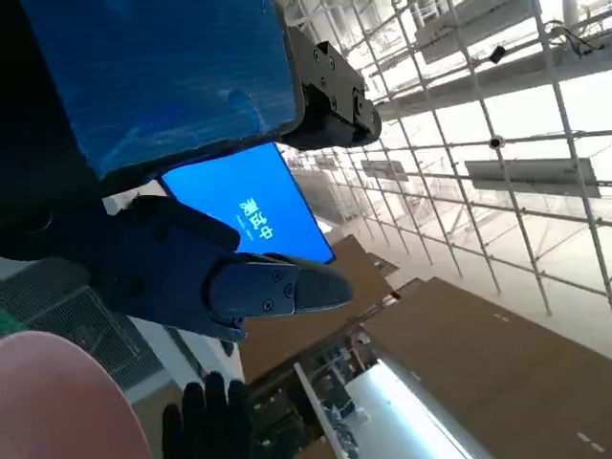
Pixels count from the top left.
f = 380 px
From where the picture was taken, point x=536, y=175 is about 289 cm away.
The camera sees point x=546, y=152 at a depth of 277 cm.
In camera coordinates, point x=280, y=414 has a depth of 239 cm.
Between point x=273, y=190 and point x=571, y=264, the more distant from the lens is point x=571, y=264.
Point x=160, y=374 lies at roughly 124 cm from the camera.
Point x=279, y=347 lies at roughly 260 cm from the camera.
